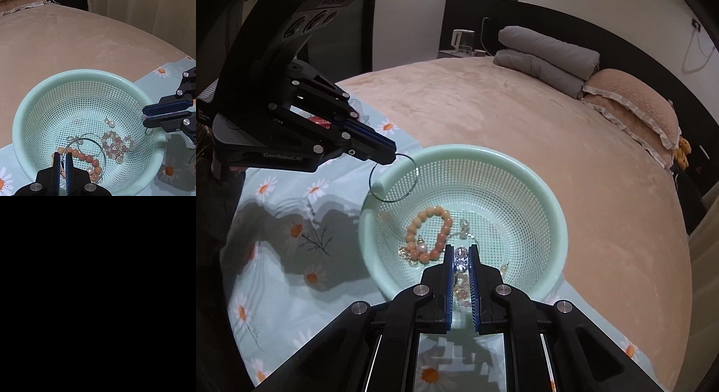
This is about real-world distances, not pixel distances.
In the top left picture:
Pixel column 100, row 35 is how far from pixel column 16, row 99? Around 409 mm.
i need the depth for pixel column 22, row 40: Estimated at 511 mm.
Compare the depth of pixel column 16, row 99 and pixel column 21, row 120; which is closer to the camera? Pixel column 21, row 120 sits closer.
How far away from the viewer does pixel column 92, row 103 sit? Close to 297 mm.
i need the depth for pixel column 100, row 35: It's roughly 565 mm from the lens.
